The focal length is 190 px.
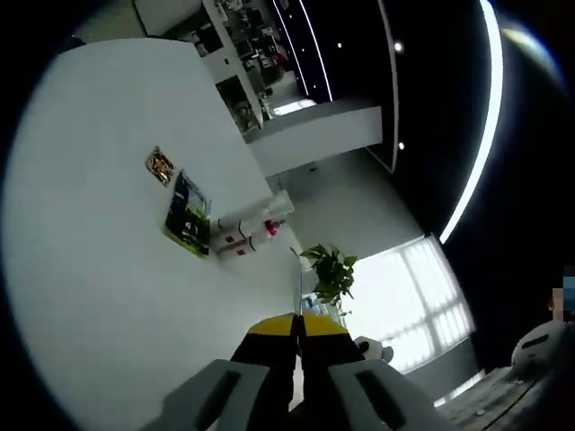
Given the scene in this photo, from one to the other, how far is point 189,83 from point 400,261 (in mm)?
2867

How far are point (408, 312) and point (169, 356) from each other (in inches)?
103.28

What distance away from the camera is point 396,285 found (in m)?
2.230

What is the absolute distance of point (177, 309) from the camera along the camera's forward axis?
21.3cm

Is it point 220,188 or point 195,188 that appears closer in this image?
point 195,188

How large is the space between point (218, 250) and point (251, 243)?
73 mm

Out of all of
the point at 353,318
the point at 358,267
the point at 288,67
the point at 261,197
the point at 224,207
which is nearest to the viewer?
the point at 224,207

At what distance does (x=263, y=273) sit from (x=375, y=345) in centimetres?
43.8

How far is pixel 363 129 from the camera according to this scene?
8.289 ft

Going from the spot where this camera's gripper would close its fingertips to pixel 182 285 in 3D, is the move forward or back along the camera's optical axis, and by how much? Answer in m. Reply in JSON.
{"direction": "forward", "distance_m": 0.121}

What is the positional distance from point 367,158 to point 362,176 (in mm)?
575

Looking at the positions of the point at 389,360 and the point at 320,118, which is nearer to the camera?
the point at 389,360

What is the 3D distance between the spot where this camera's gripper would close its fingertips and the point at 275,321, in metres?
0.026

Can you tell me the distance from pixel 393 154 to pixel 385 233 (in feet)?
4.507

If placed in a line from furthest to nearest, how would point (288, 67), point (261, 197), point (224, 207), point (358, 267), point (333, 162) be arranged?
point (288, 67)
point (333, 162)
point (358, 267)
point (261, 197)
point (224, 207)

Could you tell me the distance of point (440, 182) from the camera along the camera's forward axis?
2170 millimetres

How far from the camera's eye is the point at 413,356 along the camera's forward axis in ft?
5.359

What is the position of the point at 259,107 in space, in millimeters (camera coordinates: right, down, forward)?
(-551, -1811, 2406)

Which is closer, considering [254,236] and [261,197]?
[254,236]

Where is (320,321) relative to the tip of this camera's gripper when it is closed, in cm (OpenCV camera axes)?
(1.6, 0.2, -2.7)

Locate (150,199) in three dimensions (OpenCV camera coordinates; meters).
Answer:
(-0.221, -0.042, 0.224)

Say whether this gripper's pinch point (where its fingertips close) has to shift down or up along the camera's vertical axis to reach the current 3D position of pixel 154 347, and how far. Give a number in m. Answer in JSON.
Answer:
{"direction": "down", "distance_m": 0.092}

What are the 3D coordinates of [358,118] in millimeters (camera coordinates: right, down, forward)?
(937, -1614, 2376)

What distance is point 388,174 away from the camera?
3.188 m

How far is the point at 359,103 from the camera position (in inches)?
93.50

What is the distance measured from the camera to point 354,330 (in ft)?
6.797

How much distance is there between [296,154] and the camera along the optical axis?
9.008 ft
